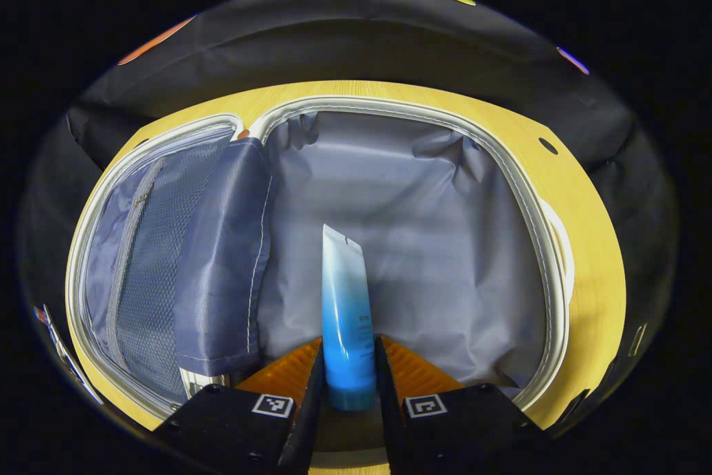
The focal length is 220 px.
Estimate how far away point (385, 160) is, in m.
0.182
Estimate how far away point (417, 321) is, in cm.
13.9
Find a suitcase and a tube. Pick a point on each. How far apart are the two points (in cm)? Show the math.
Suitcase: at (399, 227), depth ≈ 16.3 cm
Tube: at (345, 308), depth ≈ 11.1 cm
Difference in the image plane ≈ 6.7 cm
Depth difference = 16.3 − 11.1 = 5.2 cm
Straight-line distance = √(difference in the image plane² + depth difference²) = √(6.7² + 5.2²) = 8.5 cm
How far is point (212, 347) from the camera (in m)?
0.069
